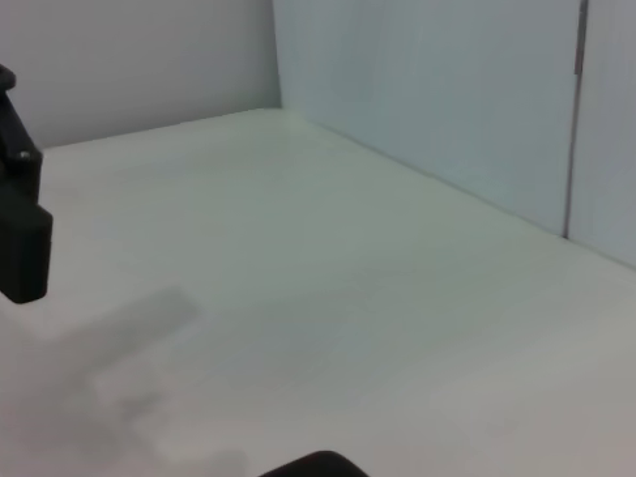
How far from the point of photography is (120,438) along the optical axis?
39.0cm

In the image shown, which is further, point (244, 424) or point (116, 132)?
point (116, 132)

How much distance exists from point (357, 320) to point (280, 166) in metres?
0.274

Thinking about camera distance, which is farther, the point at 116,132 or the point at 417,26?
the point at 116,132

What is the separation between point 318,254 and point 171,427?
19.8cm

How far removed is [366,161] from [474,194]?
13.4cm

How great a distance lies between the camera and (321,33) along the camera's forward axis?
737mm

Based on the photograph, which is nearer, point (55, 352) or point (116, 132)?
point (55, 352)

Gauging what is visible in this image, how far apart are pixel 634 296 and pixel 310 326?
0.205 m

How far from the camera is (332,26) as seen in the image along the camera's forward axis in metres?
0.719

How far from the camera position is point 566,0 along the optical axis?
0.492 metres

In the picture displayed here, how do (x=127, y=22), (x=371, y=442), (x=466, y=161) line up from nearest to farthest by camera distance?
1. (x=371, y=442)
2. (x=466, y=161)
3. (x=127, y=22)

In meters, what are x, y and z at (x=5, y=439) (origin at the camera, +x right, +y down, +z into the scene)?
(-0.150, 0.097, 0.394)

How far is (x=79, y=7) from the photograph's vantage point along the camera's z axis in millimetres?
741

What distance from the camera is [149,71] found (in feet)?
2.620

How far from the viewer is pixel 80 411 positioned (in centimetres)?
41.2

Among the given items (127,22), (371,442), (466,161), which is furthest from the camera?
(127,22)

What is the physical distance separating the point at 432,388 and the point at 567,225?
193 millimetres

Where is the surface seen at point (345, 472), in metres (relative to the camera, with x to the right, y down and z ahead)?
(0.012, 0.103, 0.351)

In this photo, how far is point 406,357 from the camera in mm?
442

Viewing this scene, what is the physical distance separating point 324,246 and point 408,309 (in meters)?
0.104

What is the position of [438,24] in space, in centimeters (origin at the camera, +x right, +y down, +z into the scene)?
(9.2, -16.3, 59.7)

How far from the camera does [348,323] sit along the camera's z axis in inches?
18.77
